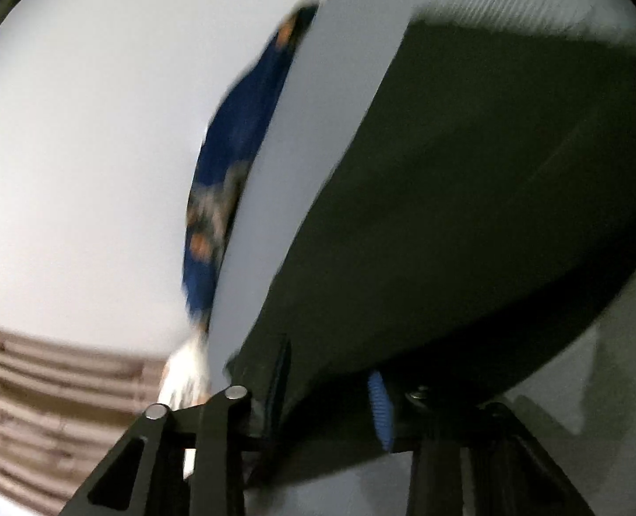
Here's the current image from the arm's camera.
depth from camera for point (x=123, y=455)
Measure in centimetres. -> 4.5 cm
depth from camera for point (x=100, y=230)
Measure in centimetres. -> 64.3 cm
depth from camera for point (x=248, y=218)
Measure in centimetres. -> 51.8 cm
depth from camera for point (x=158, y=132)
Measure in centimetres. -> 53.4 cm
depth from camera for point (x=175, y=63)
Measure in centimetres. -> 42.9 cm
